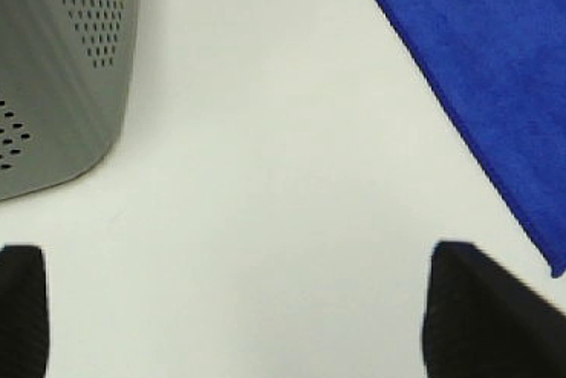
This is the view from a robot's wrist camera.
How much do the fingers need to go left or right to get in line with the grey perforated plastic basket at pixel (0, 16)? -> 11 centimeters to the left
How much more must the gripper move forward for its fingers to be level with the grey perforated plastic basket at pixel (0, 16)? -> 24 centimeters
